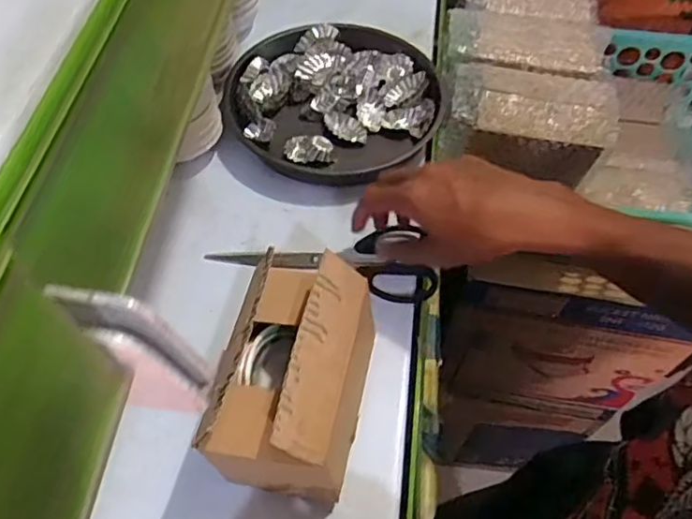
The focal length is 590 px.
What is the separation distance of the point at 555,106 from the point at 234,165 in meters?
0.323

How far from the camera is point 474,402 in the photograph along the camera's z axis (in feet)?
3.690

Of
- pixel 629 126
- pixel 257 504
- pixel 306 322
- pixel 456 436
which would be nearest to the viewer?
pixel 306 322

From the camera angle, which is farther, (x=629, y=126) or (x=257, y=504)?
(x=629, y=126)

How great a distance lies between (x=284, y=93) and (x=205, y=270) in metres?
0.209

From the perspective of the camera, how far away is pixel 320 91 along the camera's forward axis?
24.40 inches

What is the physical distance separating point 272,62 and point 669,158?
20.75 inches

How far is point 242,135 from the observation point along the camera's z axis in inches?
23.29

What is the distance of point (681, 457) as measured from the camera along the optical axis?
32.9cm

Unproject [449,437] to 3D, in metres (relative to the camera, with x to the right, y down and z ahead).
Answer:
(0.221, 0.384, 1.284)

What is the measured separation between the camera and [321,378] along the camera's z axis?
0.354 m

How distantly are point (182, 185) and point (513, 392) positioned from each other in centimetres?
73.2

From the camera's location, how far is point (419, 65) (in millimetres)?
625

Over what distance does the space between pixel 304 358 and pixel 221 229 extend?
0.735 ft

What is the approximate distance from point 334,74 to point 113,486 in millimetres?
444

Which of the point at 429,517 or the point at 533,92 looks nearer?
the point at 429,517

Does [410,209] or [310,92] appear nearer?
[410,209]

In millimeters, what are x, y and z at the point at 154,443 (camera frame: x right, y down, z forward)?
(-144, 138, 443)

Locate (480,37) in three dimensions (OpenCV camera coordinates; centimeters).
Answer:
(14.7, -24.2, 65.0)

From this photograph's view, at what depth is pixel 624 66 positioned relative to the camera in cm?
85.1

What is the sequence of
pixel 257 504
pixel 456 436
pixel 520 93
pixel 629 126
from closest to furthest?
pixel 257 504 → pixel 520 93 → pixel 629 126 → pixel 456 436

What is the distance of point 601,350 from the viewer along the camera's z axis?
86.6 centimetres

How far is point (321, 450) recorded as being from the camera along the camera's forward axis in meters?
0.336
